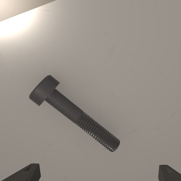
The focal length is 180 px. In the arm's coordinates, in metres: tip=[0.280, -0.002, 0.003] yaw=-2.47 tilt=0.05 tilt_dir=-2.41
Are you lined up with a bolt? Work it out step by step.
Bolt: pixel (72, 112)
Where the gripper would land: (101, 120)
Gap right in the picture ≈ -0.028 m
Gap up in the picture ≈ 0.021 m
Picture right, in the arm's axes = (cos(yaw), sin(yaw)) = (cos(-2.47), sin(-2.47)) = (-0.783, -0.622)
Picture up, in the arm's axes = (-sin(yaw), cos(yaw)) = (0.622, -0.783)
Move = gap right × picture right + gap up × picture up = -0.028 × (-0.783, -0.622) + 0.021 × (0.622, -0.783) = (0.035, 0.001) m
Goal = tip + move = (0.280, -0.002) + (0.035, 0.001) = (0.315, -0.001) m
Distance to move = √(0.035² + 0.001²) = 0.035 m
Lined up (within 0.02 m)? 0.035 ≥ 0.02, so no
